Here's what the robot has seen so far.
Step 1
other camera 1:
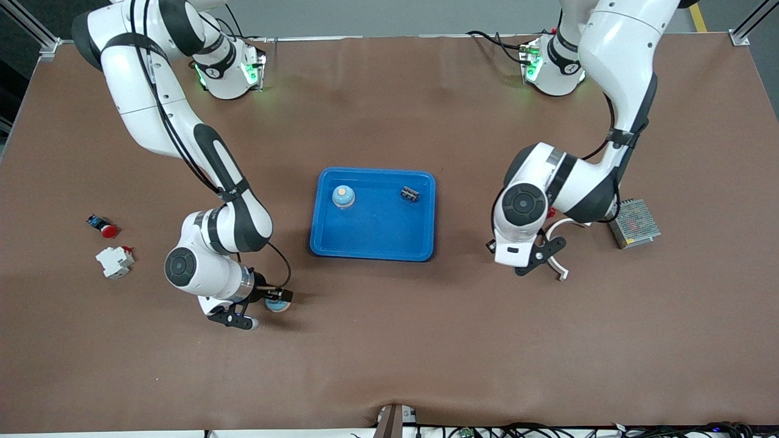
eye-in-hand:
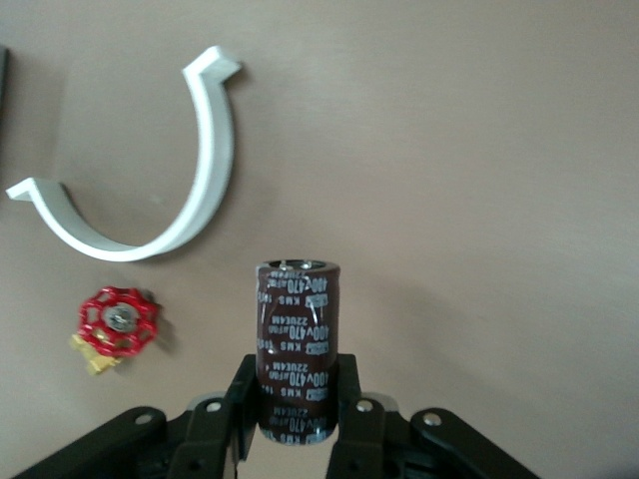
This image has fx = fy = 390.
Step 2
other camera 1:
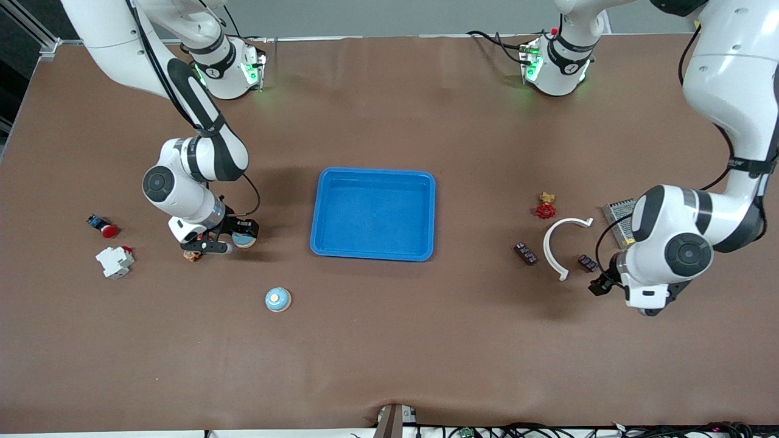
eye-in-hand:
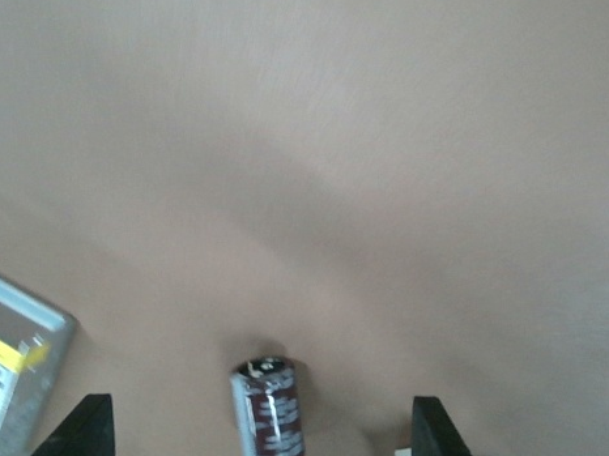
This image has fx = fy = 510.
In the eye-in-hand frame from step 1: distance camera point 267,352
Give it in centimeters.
Roughly 13.0 centimetres
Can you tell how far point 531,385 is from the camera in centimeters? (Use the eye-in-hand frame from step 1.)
Roughly 22.5 centimetres
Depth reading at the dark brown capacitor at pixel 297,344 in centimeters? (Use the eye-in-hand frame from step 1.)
Roughly 12.7 centimetres
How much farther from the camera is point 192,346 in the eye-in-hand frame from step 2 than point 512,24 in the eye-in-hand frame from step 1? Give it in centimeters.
5.7 centimetres
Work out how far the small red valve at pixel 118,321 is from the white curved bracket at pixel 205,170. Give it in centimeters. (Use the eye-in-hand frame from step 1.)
Roughly 12.2 centimetres
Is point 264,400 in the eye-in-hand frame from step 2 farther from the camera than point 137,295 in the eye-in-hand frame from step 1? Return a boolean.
False
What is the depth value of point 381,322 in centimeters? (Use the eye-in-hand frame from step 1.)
Roughly 24.4 centimetres
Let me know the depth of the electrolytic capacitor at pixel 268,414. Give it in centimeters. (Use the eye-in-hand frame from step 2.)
Roughly 23.3 centimetres
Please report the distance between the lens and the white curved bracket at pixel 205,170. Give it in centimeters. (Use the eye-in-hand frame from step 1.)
Roughly 23.5 centimetres
